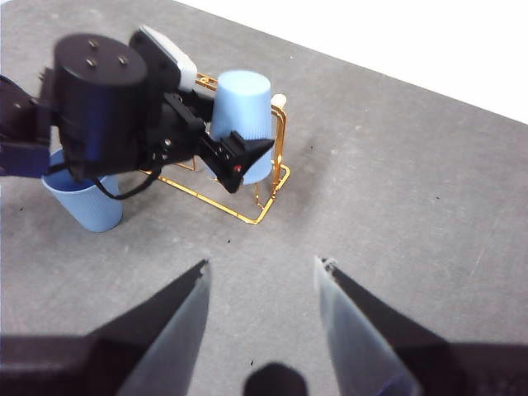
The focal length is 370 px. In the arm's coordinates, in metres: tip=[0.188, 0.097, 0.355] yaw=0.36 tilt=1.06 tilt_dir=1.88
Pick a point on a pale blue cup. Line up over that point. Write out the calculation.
Pale blue cup: at (242, 96)
Spot straight below the gripper: below the image
Gap right in the image ≈ -0.017 m
Gap up in the image ≈ 0.211 m
Image right, in the arm's axes = (cos(yaw), sin(yaw)) = (cos(0.36), sin(0.36)) = (0.936, 0.352)
Image up, in the arm's axes = (-sin(yaw), cos(yaw)) = (-0.352, 0.936)
Move = gap right × image right + gap up × image up = -0.017 × (0.936, 0.352) + 0.211 × (-0.352, 0.936) = (-0.090, 0.192) m
Goal = tip + move = (0.188, 0.097) + (-0.090, 0.192) = (0.098, 0.289) m
Distance to move = √((-0.090)² + 0.192²) = 0.212 m
Lined up before moving (within 0.02 m)? 0.212 ≥ 0.02, so no
